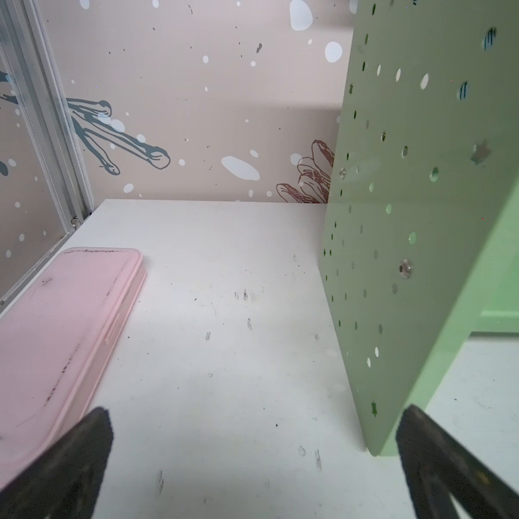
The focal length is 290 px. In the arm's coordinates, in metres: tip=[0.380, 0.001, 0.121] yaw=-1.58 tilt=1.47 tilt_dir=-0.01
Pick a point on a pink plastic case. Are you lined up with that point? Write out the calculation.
Pink plastic case: at (17, 393)
Going straight down, the gripper lands: below the picture
Gap right in the picture ≈ -0.148 m
Gap up in the picture ≈ 0.064 m
Picture right, in the arm's axes = (cos(yaw), sin(yaw)) = (cos(-1.58), sin(-1.58)) = (-0.009, -1.000)
Picture up, in the arm's axes = (-sin(yaw), cos(yaw)) = (1.000, -0.009)
Move = gap right * picture right + gap up * picture up = -0.148 * (-0.009, -1.000) + 0.064 * (1.000, -0.009) = (0.065, 0.147) m
Target = tip + move = (0.380, 0.001) + (0.065, 0.147) = (0.445, 0.148) m
Length of the move = sqrt(0.065^2 + 0.147^2) = 0.161 m
Lined up (within 0.02 m)? 0.161 >= 0.02, so no
